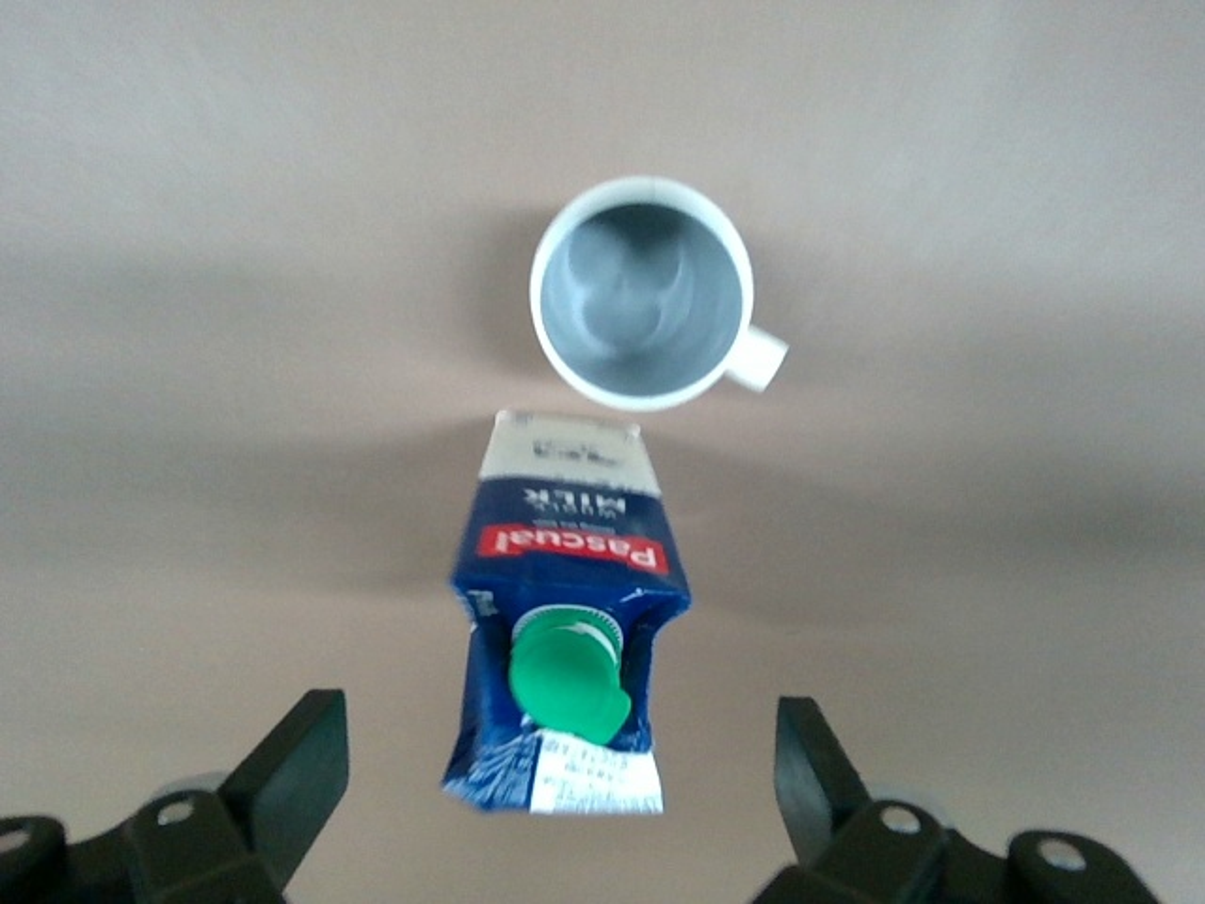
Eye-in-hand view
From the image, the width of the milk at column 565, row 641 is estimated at 61 mm.
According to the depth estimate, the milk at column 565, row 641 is 197 mm from the camera.
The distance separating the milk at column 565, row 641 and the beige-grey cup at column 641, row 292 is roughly 213 mm.
